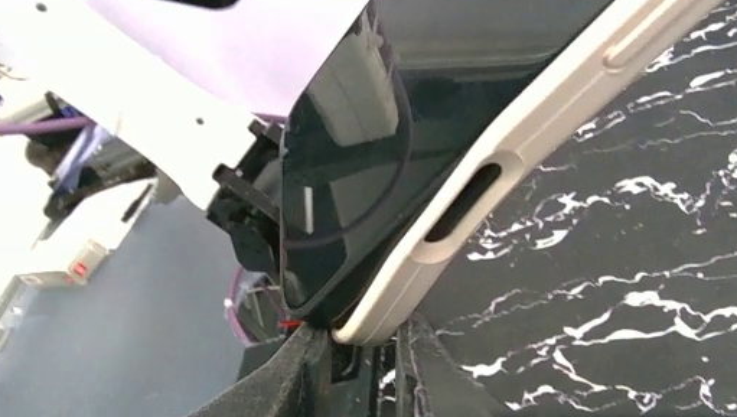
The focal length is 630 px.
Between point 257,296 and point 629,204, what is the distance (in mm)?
332

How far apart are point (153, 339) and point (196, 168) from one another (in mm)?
252

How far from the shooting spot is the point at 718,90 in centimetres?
48.6

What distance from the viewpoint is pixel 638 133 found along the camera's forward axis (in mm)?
496

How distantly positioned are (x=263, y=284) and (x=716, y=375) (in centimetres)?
39.1

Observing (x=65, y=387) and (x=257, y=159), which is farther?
(x=65, y=387)

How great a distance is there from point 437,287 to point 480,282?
3.6 cm

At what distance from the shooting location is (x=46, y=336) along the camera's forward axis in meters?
0.72

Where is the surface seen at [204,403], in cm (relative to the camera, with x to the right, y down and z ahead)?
(-13.5, 16.0, 50.9)

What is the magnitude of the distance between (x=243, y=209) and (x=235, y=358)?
0.533ft

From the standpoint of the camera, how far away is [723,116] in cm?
46.6

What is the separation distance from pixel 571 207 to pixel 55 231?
74.5 cm

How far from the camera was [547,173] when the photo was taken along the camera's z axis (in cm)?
51.3

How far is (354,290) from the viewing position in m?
0.12

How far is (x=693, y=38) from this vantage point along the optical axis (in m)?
0.55

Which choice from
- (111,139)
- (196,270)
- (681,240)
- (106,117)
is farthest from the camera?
(111,139)

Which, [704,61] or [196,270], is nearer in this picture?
[704,61]

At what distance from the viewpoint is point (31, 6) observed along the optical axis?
0.41 m

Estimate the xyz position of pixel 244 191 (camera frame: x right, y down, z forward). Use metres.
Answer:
(-0.083, -0.011, 0.426)

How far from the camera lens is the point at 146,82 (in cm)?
43.0

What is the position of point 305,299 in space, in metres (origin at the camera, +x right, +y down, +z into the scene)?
(-0.013, 0.020, 0.134)

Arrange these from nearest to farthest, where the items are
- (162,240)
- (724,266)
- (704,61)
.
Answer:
(724,266) → (704,61) → (162,240)

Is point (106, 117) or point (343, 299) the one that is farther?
point (106, 117)
